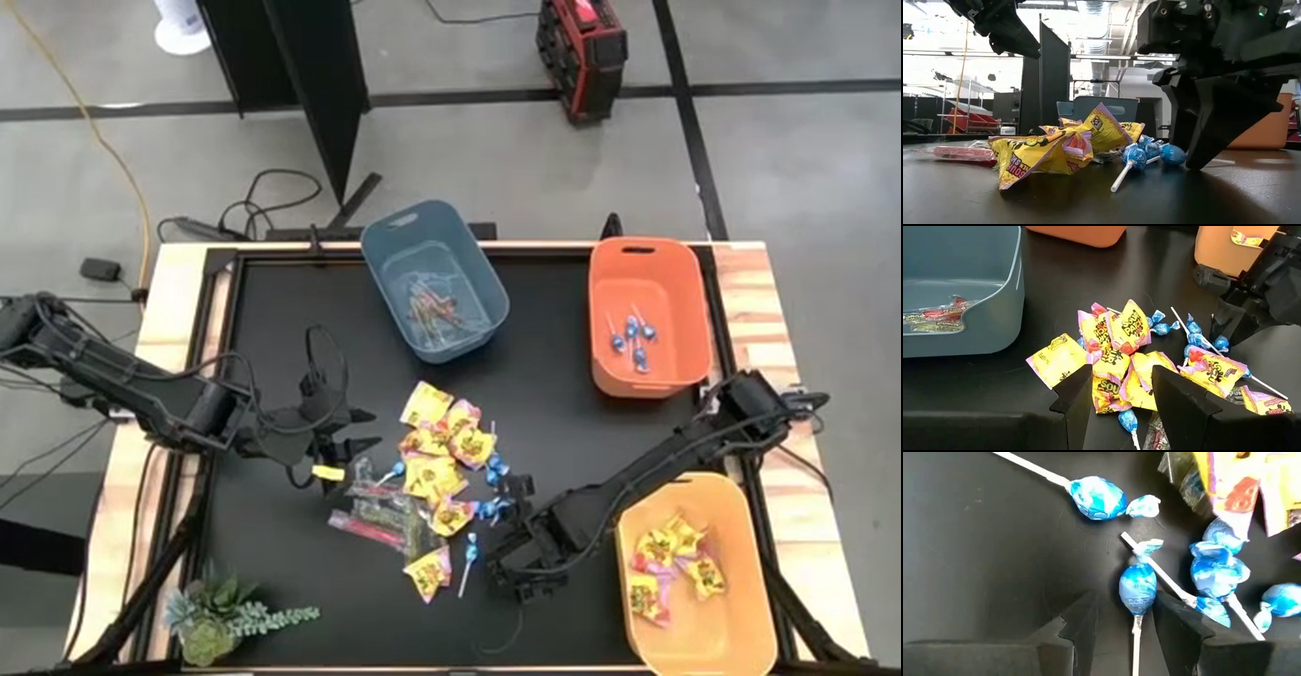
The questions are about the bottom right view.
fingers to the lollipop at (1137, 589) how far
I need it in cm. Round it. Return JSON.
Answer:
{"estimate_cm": 2}
